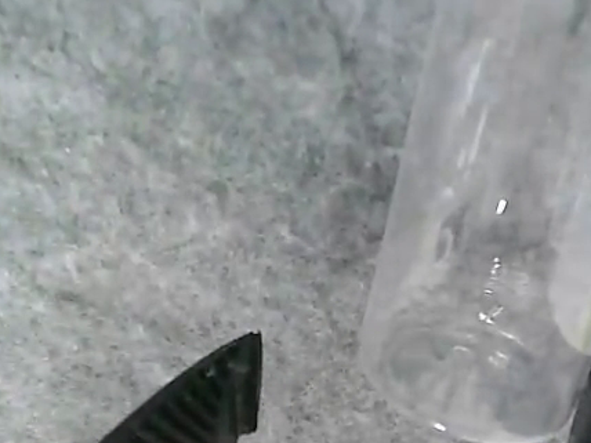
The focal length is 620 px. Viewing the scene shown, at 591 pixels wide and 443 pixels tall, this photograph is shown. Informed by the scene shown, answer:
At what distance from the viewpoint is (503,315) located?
0.459 ft

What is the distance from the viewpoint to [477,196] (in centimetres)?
13.0

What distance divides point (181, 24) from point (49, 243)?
5.8 centimetres

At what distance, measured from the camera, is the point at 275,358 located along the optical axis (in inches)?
5.90

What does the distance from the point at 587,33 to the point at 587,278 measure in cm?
5.2

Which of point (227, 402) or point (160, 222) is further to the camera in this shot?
point (160, 222)

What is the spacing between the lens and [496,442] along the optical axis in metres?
0.154

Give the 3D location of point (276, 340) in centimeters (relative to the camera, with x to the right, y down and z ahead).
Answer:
(-0.4, 2.8, 14.8)

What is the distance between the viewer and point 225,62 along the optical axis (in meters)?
0.125

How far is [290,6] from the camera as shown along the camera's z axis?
120 mm

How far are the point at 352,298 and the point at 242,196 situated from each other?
0.035 m

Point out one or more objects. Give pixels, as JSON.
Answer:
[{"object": "clear bottle", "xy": [540, 174]}]

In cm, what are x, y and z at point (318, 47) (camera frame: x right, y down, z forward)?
(0.4, -3.3, 12.2)

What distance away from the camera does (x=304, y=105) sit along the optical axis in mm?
126

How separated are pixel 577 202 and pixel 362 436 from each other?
79mm

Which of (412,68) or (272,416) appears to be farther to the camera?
(272,416)

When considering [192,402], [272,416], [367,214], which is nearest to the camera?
[192,402]

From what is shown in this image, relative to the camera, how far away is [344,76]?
0.124m
